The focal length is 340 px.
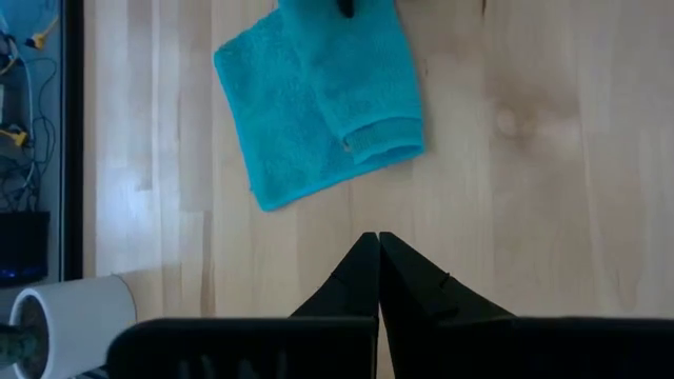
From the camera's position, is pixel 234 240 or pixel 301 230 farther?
pixel 234 240

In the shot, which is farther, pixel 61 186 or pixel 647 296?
pixel 61 186

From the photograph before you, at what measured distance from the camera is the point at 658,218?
166mm

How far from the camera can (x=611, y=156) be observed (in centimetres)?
17.6

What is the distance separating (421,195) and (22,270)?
286.0 cm

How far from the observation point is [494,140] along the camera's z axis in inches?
8.00

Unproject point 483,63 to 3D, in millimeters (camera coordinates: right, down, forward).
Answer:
(88, -79, 207)

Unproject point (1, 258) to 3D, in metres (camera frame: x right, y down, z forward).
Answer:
(-2.079, 0.403, 2.078)

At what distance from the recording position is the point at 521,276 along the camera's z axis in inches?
7.63

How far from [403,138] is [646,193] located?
0.129m

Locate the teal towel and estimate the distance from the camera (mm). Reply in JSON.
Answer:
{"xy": [317, 100], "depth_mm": 255}

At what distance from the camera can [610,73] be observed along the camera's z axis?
17.7cm

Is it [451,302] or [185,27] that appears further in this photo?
[185,27]

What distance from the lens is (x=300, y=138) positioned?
26.8 cm

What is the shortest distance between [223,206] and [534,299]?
0.823 feet

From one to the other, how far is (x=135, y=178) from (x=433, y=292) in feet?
1.318

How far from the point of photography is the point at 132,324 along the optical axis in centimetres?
36.4

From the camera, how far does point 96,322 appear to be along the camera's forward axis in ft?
1.108
